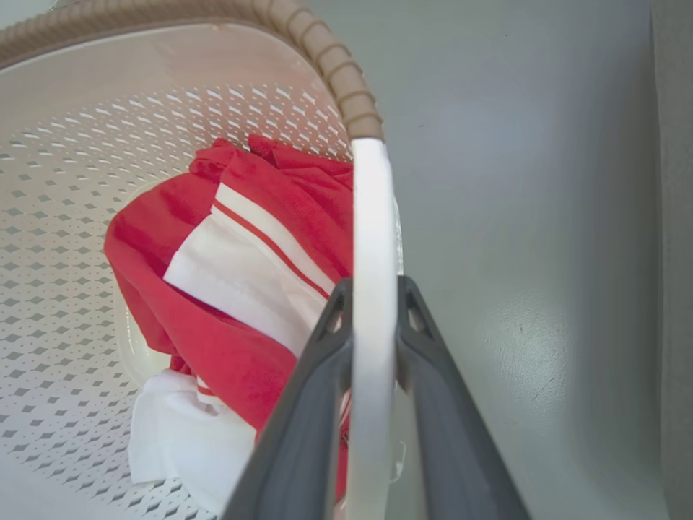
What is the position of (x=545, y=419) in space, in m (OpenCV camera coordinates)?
(0.199, 0.159, 0.340)

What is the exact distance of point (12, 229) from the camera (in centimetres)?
24.0

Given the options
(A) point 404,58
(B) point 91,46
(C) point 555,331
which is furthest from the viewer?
(A) point 404,58

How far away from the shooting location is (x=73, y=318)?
0.27 m

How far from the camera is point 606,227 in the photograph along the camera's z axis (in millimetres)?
360

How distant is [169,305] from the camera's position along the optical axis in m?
0.18

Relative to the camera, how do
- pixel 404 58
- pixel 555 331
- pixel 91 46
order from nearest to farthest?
pixel 91 46
pixel 555 331
pixel 404 58

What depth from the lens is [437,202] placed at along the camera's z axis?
0.42 m

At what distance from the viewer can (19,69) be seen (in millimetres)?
172

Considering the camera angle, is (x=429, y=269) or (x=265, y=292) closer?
(x=265, y=292)

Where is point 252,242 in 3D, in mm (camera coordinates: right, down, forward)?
(-50, -9, 191)

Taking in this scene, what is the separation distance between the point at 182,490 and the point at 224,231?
14.6cm

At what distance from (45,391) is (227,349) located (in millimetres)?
175

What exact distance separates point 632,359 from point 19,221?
0.53 metres

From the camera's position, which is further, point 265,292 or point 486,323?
point 486,323

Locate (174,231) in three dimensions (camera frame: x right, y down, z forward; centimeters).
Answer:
(-10.5, -1.7, 21.8)

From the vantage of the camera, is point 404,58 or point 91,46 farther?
point 404,58

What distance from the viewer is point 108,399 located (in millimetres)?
263

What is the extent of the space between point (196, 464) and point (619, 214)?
43.9 cm

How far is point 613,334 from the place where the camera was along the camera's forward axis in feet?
1.11

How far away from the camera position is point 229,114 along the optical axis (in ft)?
0.69

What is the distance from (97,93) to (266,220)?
0.12 meters

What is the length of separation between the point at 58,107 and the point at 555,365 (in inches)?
17.72
